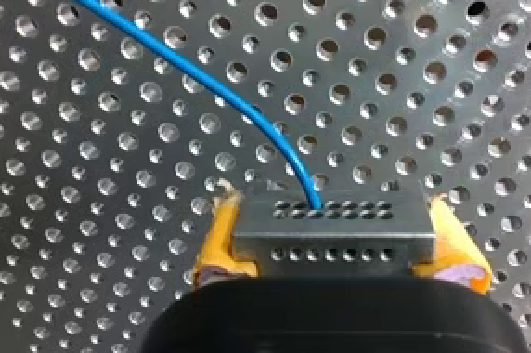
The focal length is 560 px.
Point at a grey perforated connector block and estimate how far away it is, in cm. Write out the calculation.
Location: (366, 236)
Endpoints: (234, 234), (433, 231)
Apparent size = √((433 − 234)² + (234 − 231)²) = 199 px
Real size ≈ 3.8 cm
Distance from the camera = focal length × real size / apparent size = 560 × 3.8 / 199 = 10.7 cm
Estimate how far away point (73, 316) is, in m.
0.310
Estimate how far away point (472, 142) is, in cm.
24.2
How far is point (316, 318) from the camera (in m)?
0.077
